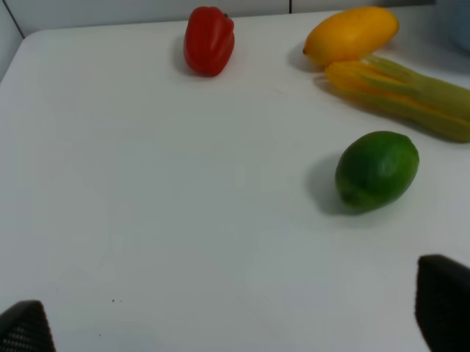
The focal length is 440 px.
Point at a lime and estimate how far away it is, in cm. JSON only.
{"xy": [377, 168], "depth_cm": 38.8}
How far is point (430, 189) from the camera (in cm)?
43.8
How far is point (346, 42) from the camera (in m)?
0.516
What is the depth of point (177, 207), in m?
0.443
